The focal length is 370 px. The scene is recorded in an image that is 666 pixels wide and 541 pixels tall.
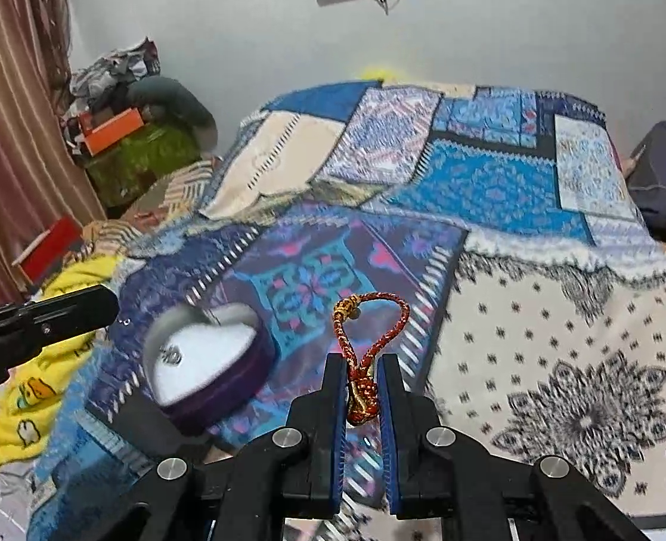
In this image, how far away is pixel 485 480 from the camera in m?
0.06

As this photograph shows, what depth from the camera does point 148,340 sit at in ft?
0.85

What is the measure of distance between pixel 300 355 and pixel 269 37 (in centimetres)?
154.3

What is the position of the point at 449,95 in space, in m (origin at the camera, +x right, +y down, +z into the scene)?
(0.238, -0.366, 0.676)

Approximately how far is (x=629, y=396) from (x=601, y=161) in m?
0.52

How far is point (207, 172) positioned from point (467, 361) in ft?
3.50

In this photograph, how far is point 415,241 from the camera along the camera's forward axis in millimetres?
316

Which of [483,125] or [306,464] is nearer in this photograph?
[306,464]

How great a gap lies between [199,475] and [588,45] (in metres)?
1.55

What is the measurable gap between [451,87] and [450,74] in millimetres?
671

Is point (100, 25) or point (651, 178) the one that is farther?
point (100, 25)

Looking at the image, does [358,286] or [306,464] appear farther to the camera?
[358,286]

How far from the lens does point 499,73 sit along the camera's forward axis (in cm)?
115.0

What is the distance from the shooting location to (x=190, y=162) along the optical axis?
1.78 m

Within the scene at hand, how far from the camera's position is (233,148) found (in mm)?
707

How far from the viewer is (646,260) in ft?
0.80

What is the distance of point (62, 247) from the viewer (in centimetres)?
106.8

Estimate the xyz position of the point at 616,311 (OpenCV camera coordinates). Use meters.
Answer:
(0.196, 0.028, 0.199)

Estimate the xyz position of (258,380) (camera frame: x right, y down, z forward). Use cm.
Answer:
(-5.2, 7.6, 24.5)

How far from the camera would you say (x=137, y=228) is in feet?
3.26

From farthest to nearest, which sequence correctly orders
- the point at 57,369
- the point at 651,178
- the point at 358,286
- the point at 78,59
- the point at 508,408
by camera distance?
1. the point at 78,59
2. the point at 651,178
3. the point at 57,369
4. the point at 358,286
5. the point at 508,408

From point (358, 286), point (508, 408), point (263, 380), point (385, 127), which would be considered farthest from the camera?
point (385, 127)

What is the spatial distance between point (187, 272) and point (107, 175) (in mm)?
1573
